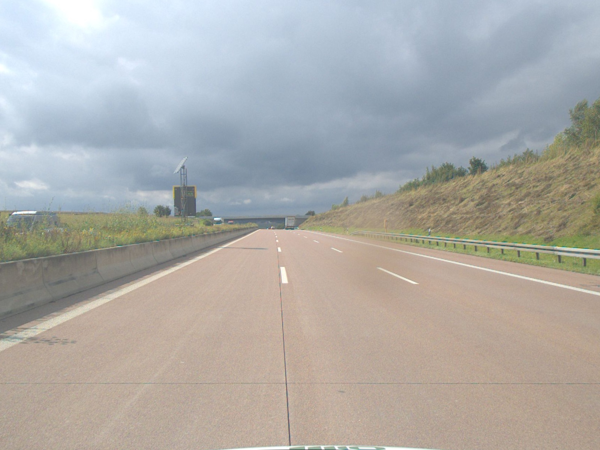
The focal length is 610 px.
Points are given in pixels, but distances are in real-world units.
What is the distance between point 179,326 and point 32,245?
486 cm

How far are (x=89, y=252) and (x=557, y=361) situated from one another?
11216mm

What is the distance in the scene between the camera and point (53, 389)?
552 cm

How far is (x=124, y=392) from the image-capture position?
5.47 meters

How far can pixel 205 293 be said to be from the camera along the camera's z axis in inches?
514

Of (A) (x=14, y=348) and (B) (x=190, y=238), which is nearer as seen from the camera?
(A) (x=14, y=348)

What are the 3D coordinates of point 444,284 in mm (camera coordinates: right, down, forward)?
(3694, 1443, 15420)

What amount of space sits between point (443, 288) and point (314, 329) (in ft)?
21.3

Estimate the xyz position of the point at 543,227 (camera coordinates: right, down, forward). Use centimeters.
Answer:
(1452, 15, 3599)

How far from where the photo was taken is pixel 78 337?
8.02 meters

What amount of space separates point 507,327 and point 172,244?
19.2m

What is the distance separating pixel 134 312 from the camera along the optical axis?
33.6 feet

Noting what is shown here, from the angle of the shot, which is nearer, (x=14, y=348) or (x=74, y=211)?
(x=14, y=348)

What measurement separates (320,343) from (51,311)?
5229 millimetres

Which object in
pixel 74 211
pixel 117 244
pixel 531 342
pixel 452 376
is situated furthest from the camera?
pixel 74 211

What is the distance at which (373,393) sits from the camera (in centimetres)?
541

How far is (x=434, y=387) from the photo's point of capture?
569 cm

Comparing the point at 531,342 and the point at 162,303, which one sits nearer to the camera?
the point at 531,342

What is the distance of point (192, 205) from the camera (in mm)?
39601

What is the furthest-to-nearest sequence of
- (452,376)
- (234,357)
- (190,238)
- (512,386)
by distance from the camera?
(190,238) → (234,357) → (452,376) → (512,386)

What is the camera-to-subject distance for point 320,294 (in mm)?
13172

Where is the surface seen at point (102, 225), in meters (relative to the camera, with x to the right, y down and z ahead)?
(-6.65, 0.02, 20.49)

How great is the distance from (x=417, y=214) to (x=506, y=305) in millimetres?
67246
